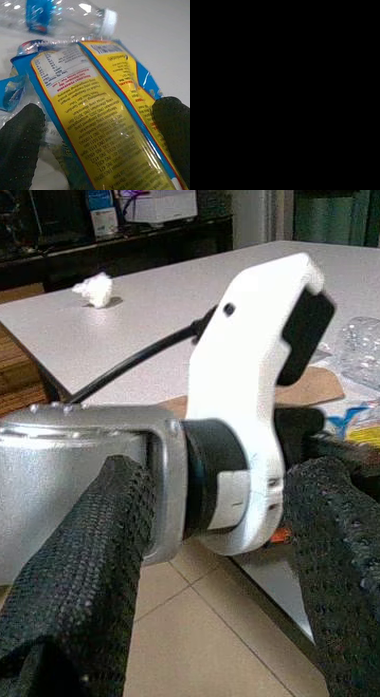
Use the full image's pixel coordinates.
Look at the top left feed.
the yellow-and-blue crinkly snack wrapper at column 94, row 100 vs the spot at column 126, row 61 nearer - The yellow-and-blue crinkly snack wrapper at column 94, row 100
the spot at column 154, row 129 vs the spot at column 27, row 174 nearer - The spot at column 27, row 174
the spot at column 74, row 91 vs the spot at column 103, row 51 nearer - The spot at column 74, row 91
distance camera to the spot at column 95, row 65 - 4.5 inches
